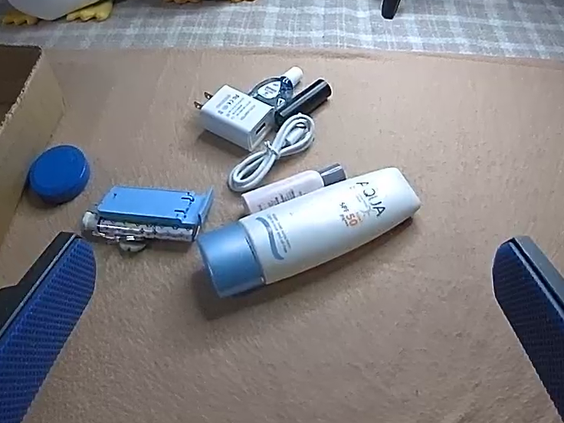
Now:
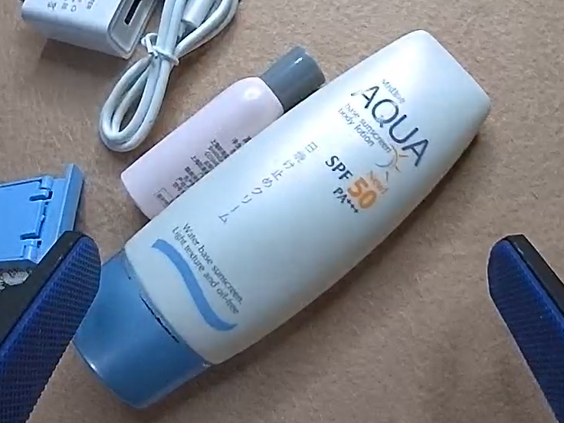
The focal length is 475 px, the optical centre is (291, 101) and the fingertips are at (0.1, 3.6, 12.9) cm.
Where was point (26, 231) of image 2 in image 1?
[178, 209]
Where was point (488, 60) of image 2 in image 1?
[427, 191]
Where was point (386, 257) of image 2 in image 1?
[356, 261]
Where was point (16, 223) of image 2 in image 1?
[171, 205]
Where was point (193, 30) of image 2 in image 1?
[289, 145]
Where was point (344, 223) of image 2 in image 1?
[342, 230]
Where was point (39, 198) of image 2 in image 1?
[187, 199]
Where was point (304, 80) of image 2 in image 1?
[337, 176]
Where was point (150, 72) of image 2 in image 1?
[265, 157]
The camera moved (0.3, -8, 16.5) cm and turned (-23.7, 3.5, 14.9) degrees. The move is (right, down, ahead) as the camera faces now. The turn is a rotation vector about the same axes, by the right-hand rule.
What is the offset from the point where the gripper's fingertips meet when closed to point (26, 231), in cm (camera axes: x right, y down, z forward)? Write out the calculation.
Match in image 1: (178, 209)
Lens distortion: noticeable, but triangulation still works here
Corrected for the turn = (178, 209) rotated by (23.7, -3.5, -14.9) degrees = (155, 41)
Disparity in y = 41 - 231 = -190 px
Pixels from centre = 41 - 101 = -60 px
Depth = (focal length · move down - pixels from centre · move ahead) / disparity = (475 · (-8) - (-60) · 16.5) / (-190) = (-3800 - (-990)) / (-190) = -2810 / (-190) = 14.8 cm
Right of the camera ≈ -9.6 cm
Down from the camera ≈ 4.7 cm
From the fingertips = (right, down, depth) - fingertips = (-9.6, 4.7, 14.8) - (0.1, 3.6, 12.9) = (-9.7, 1.1, 1.9) cm
Is that point where the fingertips would close? no
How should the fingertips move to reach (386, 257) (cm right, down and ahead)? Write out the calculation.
Match in image 1: (356, 261)
Lens distortion: small
Corrected for the turn = (356, 261) rotated by (23.7, -3.5, -14.9) degrees = (336, 43)
Disparity in y = 43 - 257 = -214 px
Pixels from centre = 43 - 101 = -58 px
Depth = (focal length · move down - pixels from centre · move ahead) / disparity = (475 · (-8) - (-58) · 16.5) / (-214) = (-3800 - (-957)) / (-214) = -2843 / (-214) = 13.3 cm
Right of the camera ≈ 2.8 cm
Down from the camera ≈ 4.6 cm
From the fingertips = (right, down, depth) - fingertips = (2.8, 4.6, 13.3) - (0.1, 3.6, 12.9) = (2.7, 1.0, 0.4) cm
Is that point where the fingertips would close? maybe
